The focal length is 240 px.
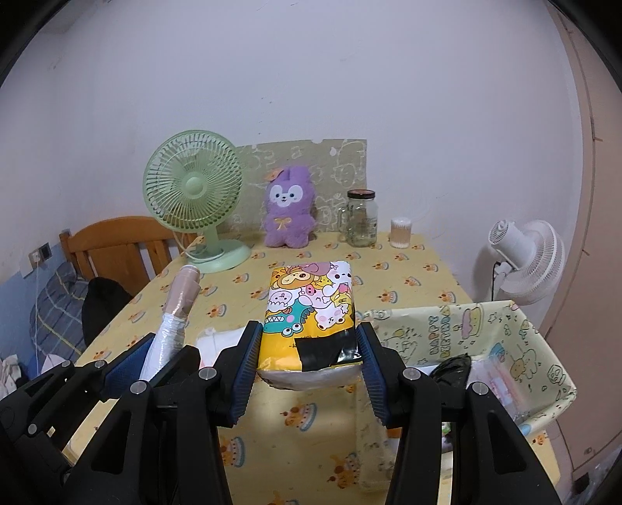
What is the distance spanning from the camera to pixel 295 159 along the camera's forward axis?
0.631 metres

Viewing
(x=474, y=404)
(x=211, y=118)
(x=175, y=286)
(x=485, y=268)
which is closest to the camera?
(x=474, y=404)

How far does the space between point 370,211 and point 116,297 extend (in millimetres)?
914

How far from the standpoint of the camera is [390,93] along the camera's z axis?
516 millimetres

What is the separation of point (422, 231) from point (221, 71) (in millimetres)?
804

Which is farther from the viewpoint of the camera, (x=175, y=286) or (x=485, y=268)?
(x=485, y=268)

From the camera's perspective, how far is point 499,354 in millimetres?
207

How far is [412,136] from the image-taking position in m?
0.567

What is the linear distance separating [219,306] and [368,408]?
34.1cm

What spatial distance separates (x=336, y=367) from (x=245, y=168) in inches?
26.58

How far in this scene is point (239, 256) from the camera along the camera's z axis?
0.576 m

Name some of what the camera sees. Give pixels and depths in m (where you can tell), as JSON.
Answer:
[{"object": "white fan", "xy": [525, 256]}, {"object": "cotton-swab tub", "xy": [400, 231], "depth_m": 0.578}, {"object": "green fan", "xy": [194, 198], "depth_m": 0.413}, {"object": "yellow patterned tablecloth", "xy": [408, 280], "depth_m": 0.453}, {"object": "wooden chair", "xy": [117, 249], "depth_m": 0.763}, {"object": "fabric storage bin", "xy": [502, 338], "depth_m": 0.210}]

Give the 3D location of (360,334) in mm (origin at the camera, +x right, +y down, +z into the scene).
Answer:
(24, 31, 106)

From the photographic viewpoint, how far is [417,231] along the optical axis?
0.696m

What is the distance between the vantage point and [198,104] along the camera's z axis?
1.806 ft

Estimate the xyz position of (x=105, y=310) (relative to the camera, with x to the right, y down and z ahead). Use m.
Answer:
(-0.731, 0.152, 0.619)

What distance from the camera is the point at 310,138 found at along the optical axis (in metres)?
0.600

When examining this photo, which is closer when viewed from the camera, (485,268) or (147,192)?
(147,192)
